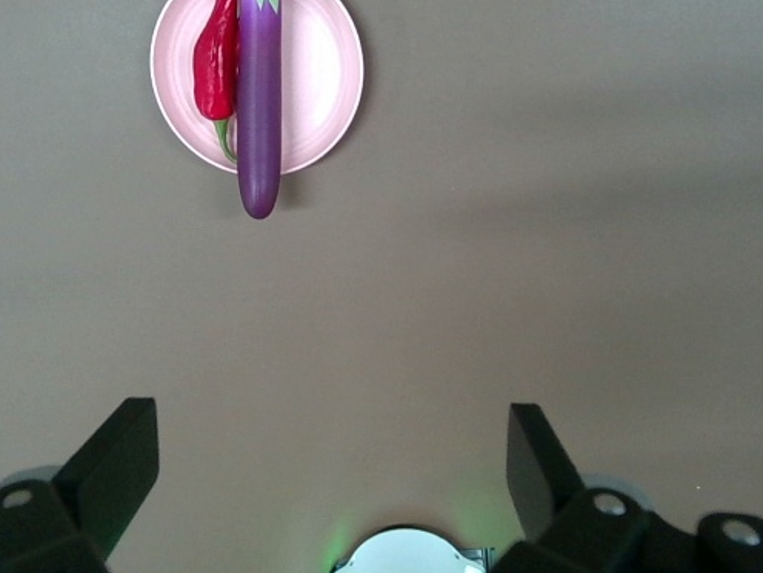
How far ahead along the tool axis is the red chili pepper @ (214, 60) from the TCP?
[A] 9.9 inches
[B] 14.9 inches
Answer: B
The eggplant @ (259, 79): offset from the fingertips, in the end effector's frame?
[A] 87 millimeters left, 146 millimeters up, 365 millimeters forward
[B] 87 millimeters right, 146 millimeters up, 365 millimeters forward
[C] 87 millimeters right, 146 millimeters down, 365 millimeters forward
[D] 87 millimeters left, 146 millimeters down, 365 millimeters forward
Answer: A
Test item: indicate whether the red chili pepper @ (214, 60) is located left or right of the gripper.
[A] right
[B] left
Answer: B
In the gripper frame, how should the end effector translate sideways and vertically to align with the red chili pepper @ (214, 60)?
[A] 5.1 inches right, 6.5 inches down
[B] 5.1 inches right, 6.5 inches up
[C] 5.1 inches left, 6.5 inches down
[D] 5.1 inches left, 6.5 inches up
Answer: D
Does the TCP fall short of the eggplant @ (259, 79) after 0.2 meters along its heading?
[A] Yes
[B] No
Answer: A
